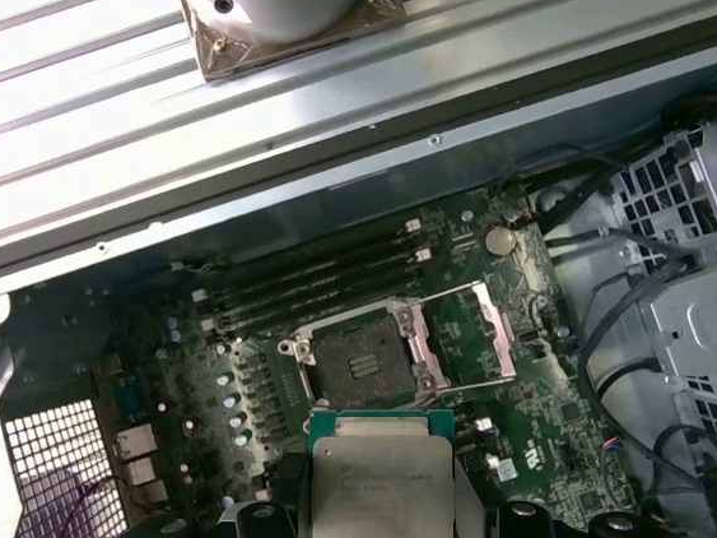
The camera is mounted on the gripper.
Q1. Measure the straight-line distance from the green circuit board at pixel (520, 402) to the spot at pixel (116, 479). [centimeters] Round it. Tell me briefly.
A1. Roughly 26 centimeters in a straight line.

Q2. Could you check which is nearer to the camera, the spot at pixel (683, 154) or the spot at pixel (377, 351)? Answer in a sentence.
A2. The spot at pixel (683, 154) is in front.

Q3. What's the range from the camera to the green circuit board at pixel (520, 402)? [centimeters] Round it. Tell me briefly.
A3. Approximately 34 centimeters.

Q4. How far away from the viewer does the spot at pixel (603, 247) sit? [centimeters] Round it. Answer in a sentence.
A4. That's 36 centimeters.

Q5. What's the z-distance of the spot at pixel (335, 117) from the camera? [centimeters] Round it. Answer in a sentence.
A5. It's about 38 centimeters away.

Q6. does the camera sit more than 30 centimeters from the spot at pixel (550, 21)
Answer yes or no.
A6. Yes.

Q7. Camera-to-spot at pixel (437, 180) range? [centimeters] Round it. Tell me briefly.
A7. Estimated at 30 centimeters.

